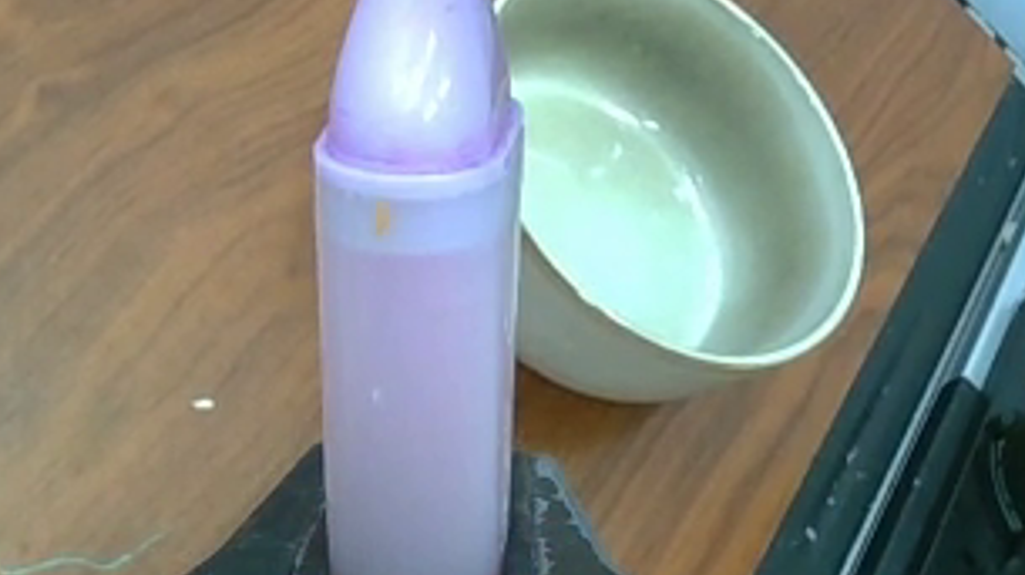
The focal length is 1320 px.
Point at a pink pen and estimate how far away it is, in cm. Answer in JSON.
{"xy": [421, 146], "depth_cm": 9.0}
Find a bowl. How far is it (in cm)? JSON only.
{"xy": [690, 186], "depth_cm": 46.6}
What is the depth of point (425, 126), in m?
0.09
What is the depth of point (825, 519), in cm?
45.0
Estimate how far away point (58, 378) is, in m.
0.33
